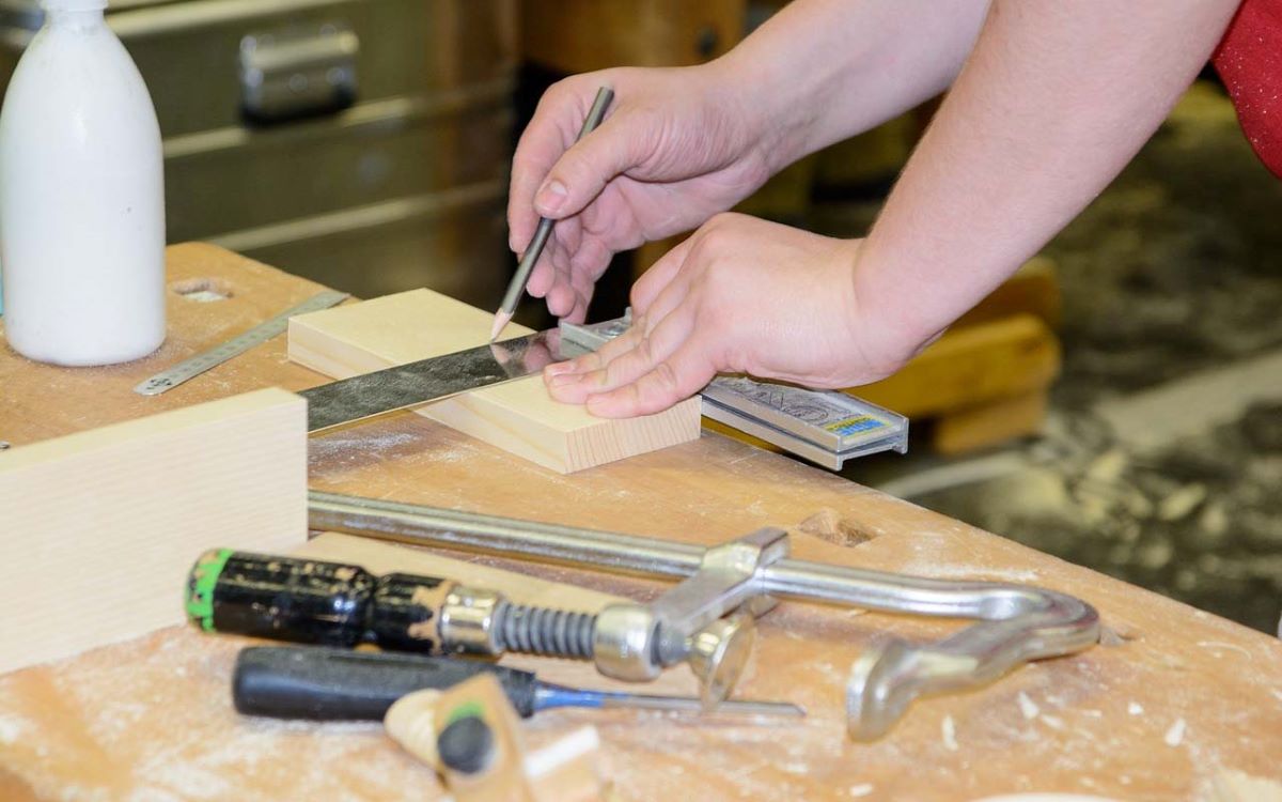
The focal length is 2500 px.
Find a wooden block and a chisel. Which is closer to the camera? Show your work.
Wooden block: pixel (489, 405), depth ≈ 128.9 cm
Chisel: pixel (409, 674), depth ≈ 103.6 cm
Depths: 103.6 < 128.9
Answer: chisel
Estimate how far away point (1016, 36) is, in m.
1.15
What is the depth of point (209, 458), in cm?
111.6
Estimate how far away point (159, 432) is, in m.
1.10
